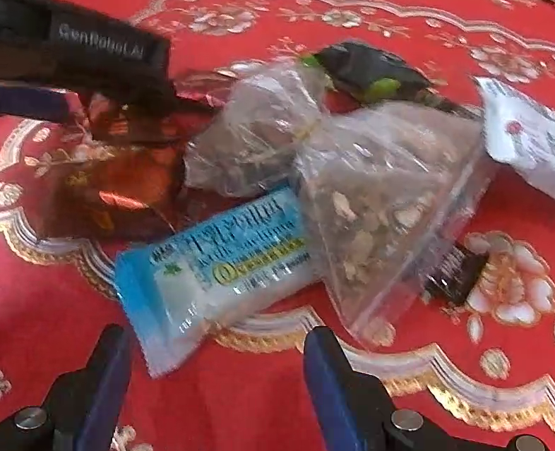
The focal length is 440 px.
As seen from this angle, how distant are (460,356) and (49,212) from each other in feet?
0.638

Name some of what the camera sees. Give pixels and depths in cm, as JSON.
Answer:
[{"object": "blue-white bar", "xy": [221, 259], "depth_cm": 14.9}, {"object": "white sachet", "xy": [540, 147], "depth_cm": 15.4}]

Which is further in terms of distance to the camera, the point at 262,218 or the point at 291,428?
the point at 262,218

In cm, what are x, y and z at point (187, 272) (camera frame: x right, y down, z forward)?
(-3.1, 1.6, 14.6)

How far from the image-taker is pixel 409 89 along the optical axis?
18.1 centimetres

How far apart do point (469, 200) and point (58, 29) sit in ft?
0.480

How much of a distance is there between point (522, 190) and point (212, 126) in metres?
0.147

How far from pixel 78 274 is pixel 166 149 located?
0.067m

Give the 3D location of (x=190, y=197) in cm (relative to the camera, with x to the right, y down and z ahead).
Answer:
(-3.5, -1.1, 17.4)

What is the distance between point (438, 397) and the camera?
13.6 cm

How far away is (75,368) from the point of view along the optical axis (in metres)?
0.147

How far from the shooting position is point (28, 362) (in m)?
0.148

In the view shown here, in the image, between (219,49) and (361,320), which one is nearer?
(361,320)

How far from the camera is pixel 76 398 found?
7.9 cm

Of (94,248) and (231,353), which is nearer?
(231,353)

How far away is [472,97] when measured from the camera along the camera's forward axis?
0.226m

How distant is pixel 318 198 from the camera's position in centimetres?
13.9

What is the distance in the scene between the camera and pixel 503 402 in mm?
132
